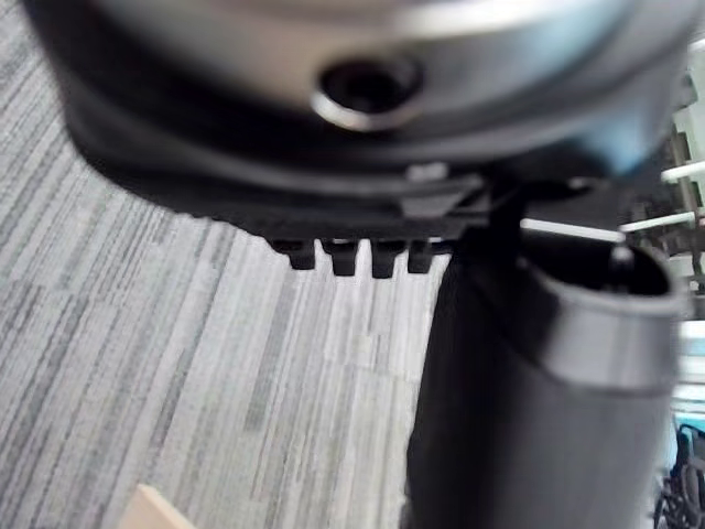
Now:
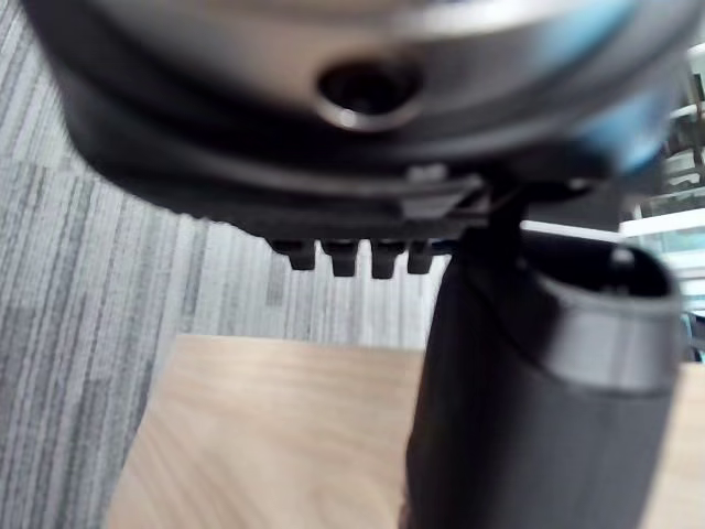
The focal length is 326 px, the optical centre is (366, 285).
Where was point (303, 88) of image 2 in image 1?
moved
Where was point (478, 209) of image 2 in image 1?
on the gripper
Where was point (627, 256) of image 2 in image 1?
on the gripper
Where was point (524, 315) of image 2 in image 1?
on the gripper
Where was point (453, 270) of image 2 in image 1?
on the gripper
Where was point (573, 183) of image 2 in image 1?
on the gripper
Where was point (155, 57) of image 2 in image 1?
on the gripper
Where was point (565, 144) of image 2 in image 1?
on the gripper
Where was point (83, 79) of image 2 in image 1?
on the gripper
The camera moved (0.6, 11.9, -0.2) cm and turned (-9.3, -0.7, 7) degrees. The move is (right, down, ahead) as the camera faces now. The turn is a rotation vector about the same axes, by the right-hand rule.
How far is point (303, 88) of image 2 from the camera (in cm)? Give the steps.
Same point in image 1: it moved, so can't triangulate
Depth ≈ 4.4 cm
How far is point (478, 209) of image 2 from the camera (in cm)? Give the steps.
Same point in image 1: it moves with the camera, so can't triangulate
Depth ≈ 5.6 cm
